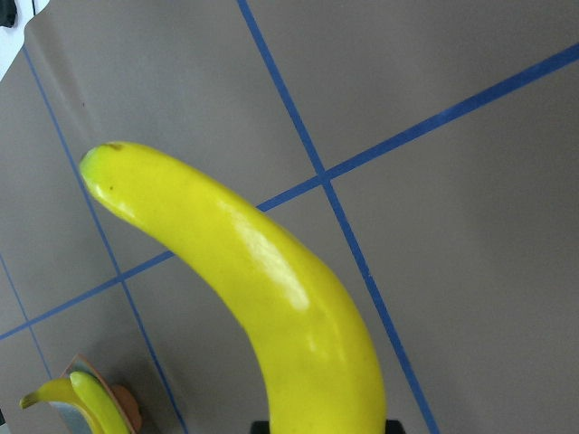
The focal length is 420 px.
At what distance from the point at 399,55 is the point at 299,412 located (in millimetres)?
311

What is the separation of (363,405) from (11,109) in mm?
821

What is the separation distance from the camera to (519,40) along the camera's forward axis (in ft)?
0.964

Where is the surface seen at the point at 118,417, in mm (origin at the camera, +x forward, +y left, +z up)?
(528, 218, -256)

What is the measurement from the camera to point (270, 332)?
0.368ft

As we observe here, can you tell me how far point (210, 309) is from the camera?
22.60 inches

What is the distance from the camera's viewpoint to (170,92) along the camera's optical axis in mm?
510

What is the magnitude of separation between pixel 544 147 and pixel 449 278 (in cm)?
12.9

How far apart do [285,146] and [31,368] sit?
2.512 ft

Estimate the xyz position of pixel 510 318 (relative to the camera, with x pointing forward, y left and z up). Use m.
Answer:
(0.341, -0.181, -0.085)

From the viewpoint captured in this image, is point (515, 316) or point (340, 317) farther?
point (515, 316)

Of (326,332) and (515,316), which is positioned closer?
(326,332)

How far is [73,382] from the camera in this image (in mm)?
546

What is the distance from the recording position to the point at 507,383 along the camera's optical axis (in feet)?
1.165

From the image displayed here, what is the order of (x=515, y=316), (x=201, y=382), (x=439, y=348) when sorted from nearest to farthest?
(x=515, y=316)
(x=439, y=348)
(x=201, y=382)

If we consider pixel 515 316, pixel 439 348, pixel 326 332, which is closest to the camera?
pixel 326 332

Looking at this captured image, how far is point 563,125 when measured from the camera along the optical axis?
29.1cm

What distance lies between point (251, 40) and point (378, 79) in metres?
0.146

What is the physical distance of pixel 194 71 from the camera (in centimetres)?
47.9

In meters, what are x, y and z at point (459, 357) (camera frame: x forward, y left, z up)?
(0.375, -0.152, -0.128)

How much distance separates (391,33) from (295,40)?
95mm

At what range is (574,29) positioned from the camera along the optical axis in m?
0.275
